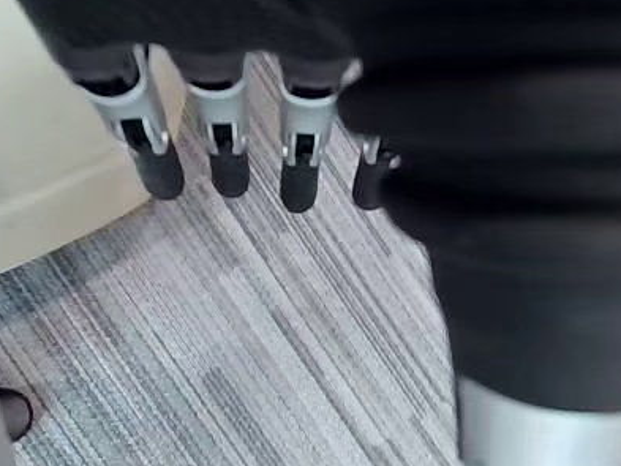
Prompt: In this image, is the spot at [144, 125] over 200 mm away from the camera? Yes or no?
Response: No.

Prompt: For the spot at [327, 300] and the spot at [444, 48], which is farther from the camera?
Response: spot at [327, 300]

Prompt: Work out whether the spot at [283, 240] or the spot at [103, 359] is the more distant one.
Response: spot at [283, 240]

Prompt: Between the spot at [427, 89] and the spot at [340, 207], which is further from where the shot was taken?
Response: spot at [340, 207]

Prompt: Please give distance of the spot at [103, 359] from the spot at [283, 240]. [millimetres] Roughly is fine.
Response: 284

